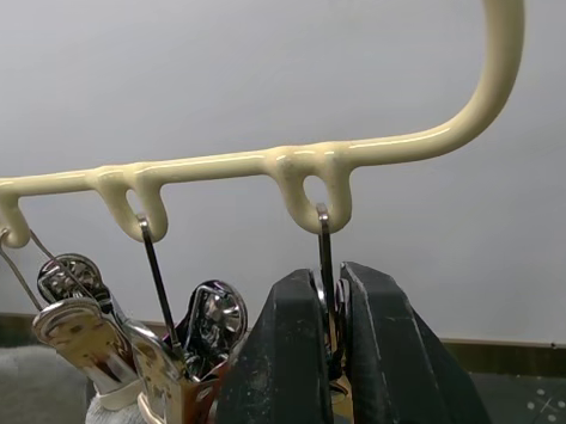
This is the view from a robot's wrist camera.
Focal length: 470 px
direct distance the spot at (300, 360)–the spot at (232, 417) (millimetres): 13
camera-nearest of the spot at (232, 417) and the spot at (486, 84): spot at (232, 417)
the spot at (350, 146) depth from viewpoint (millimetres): 104
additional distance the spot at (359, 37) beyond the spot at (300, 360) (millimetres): 615
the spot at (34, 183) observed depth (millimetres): 138
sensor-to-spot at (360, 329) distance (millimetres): 79
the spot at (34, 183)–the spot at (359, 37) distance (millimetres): 624
